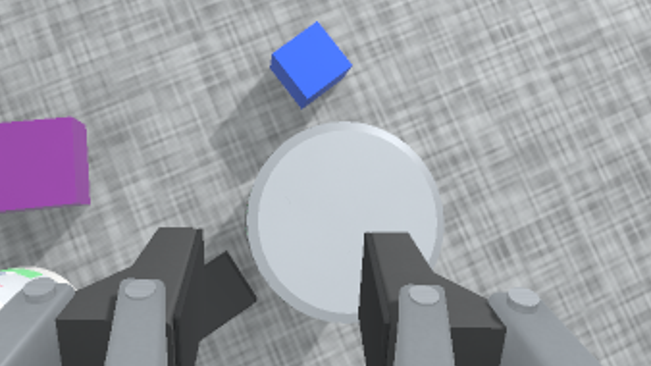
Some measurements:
How far must I push the gripper forward so the fingertips line up with the block at [224, 293] (cm)? Just the number.
14.9
In gripper-forward terms, how far away is the cube at [309, 64] from the tips (cm)? Just the number.
20.3
How far would the fingers have to move in a straight line to touch the can (cm)? Just the number.
10.5
Which way should you move, and how far in each direction, so you point directly at the block at [224, 293] (cm)? Just the number. Positive means left and down.
(3.2, 11.7)
I'm aiming for the cube at [309, 64]: left or right from here?
right
